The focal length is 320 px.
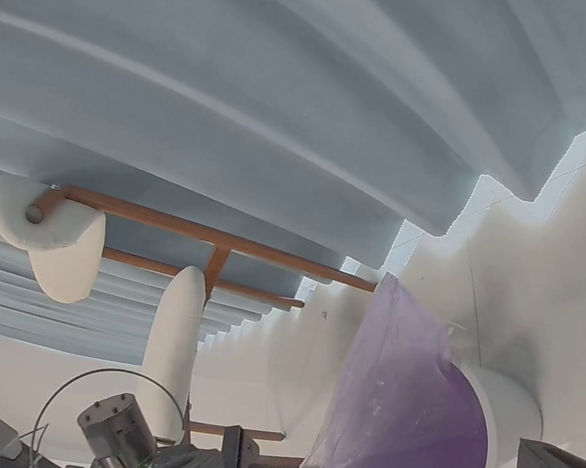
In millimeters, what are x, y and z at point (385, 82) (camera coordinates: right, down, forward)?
(124, -226, 447)

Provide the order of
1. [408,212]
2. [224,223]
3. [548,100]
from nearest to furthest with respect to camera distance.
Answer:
[548,100] → [408,212] → [224,223]

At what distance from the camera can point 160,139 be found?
53.4 cm

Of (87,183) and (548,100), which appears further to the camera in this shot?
(87,183)

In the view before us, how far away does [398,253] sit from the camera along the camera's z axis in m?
0.765

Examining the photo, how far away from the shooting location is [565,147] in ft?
1.421

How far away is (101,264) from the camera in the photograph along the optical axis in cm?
91.8

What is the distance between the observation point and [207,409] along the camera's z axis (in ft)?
4.806

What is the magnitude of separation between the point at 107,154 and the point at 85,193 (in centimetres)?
7.0

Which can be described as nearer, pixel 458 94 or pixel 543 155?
pixel 458 94

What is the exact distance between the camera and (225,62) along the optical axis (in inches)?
15.75

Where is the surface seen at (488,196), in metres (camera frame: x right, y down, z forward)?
(0.401, -0.092, 0.593)

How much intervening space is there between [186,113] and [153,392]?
44.6cm

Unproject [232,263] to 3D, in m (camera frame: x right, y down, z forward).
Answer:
(-0.173, 0.081, 0.928)

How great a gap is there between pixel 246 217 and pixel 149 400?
1.273 feet

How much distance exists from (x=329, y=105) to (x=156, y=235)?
554 mm

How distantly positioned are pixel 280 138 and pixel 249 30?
0.150m

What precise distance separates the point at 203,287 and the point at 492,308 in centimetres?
52.9

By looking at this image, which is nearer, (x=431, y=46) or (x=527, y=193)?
(x=431, y=46)

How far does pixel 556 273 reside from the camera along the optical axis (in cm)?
41.0

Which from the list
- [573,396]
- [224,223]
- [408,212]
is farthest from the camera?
[224,223]

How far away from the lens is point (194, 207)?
648mm

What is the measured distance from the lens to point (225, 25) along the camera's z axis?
377 mm
